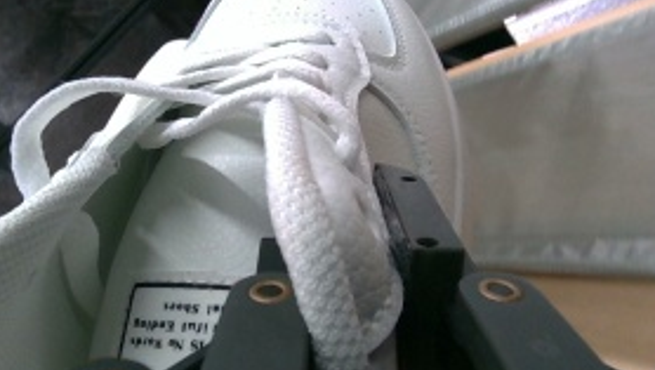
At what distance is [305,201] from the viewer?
78mm

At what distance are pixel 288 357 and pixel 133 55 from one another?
1393 millimetres

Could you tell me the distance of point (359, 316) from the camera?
0.074 m

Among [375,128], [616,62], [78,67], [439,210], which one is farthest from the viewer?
[78,67]

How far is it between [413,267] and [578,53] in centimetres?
48.6

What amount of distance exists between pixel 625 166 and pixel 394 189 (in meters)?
0.331

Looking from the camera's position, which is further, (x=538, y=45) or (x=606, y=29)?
(x=538, y=45)

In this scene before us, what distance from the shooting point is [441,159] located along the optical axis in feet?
0.552

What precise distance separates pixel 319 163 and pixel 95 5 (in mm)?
1387

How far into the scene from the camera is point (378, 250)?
3.19 inches

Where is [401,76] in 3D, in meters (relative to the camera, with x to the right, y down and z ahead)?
(0.025, -0.036, 0.172)

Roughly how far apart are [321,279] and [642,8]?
508 mm

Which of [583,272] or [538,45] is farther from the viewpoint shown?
[538,45]

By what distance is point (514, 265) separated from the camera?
0.379 meters

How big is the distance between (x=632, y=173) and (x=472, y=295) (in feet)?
1.117

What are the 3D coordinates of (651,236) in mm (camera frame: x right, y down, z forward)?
(196, 31, 316)

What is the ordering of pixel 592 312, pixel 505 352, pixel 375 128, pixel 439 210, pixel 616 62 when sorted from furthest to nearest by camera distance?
pixel 616 62
pixel 592 312
pixel 375 128
pixel 439 210
pixel 505 352

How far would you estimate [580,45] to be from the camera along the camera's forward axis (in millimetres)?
489

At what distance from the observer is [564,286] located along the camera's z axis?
13.40 inches

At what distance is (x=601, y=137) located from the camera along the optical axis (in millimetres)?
396

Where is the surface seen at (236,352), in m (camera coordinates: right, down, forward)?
(-0.011, 0.020, 0.060)

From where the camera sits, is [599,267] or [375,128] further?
[599,267]

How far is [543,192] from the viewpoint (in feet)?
1.331
